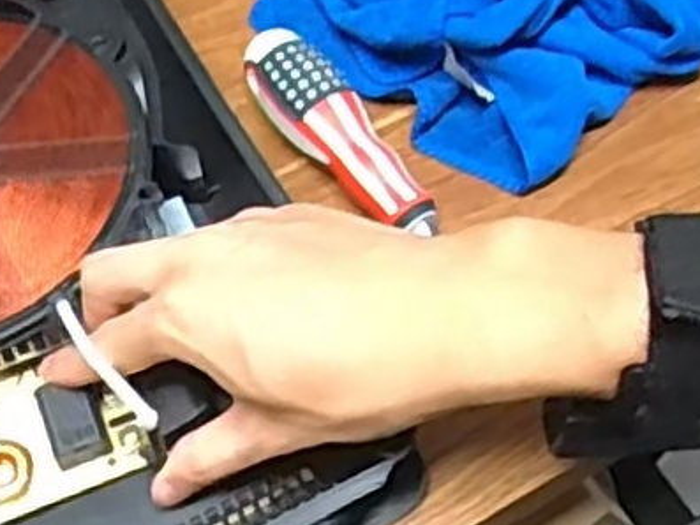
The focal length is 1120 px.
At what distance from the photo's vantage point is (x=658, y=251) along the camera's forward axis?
12.50 inches

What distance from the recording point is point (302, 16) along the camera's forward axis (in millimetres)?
533

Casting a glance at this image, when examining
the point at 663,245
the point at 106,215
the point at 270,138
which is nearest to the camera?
the point at 663,245

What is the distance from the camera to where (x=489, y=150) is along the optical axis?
0.500 m

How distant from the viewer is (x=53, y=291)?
1.306 feet

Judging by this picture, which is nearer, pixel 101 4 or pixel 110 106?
pixel 110 106

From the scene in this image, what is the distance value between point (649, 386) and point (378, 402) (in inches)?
3.06

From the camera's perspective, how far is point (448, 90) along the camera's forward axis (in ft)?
1.656

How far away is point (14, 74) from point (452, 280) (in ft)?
0.725

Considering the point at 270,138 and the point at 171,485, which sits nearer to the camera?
the point at 171,485

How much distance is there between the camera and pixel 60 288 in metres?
0.399

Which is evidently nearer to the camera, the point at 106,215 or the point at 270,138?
the point at 106,215

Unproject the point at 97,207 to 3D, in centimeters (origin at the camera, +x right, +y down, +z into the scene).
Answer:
(-9.4, -2.1, 41.6)

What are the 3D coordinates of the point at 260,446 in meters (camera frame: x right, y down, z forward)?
(-0.029, 0.059, 0.362)

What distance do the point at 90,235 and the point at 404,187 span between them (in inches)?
5.15

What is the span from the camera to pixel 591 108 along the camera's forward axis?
489 millimetres

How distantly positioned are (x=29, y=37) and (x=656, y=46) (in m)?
0.272

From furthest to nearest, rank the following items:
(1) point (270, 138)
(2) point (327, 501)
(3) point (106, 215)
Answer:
(1) point (270, 138) > (3) point (106, 215) > (2) point (327, 501)

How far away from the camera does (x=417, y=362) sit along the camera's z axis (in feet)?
1.068

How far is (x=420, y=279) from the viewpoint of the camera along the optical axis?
33.1cm

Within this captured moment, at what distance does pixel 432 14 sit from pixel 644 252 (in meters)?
0.199

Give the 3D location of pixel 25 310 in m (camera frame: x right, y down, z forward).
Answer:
(-0.114, 0.017, 0.396)

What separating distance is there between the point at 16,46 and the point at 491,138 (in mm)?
207
